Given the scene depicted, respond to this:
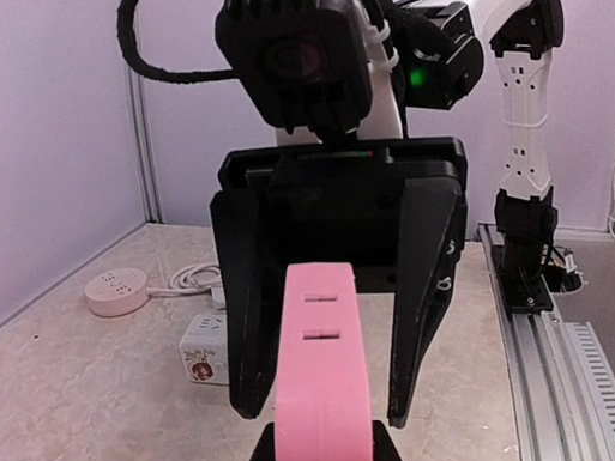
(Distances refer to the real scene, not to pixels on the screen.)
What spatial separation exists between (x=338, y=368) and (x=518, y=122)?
51.1 centimetres

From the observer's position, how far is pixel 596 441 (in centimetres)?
29.7

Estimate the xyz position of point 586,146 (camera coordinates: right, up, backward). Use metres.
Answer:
(0.532, 0.160, -0.676)

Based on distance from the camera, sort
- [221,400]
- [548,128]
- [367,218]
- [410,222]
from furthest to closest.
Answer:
[548,128]
[221,400]
[367,218]
[410,222]

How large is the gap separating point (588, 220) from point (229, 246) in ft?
2.71

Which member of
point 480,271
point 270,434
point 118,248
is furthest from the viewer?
point 118,248

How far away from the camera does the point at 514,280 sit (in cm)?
56.1

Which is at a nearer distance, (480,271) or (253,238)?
(253,238)

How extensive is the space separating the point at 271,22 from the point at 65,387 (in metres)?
0.49

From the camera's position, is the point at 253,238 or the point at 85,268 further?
the point at 85,268

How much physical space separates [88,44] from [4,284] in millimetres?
488

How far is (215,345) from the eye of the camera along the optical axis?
1.354 feet

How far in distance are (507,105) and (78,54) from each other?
2.492 ft

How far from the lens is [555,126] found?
68.3cm

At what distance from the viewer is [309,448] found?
6.3 centimetres

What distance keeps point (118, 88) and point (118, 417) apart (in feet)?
2.33

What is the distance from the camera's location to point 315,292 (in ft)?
0.31

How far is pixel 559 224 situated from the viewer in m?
0.75

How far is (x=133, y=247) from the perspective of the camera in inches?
31.28

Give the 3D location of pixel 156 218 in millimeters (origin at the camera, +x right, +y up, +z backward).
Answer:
(-367, 29, -988)

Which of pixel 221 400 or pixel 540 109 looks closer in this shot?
pixel 221 400

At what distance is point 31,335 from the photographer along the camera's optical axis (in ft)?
1.69

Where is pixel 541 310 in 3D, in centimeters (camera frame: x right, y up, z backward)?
(31.2, -10.8, -50.1)
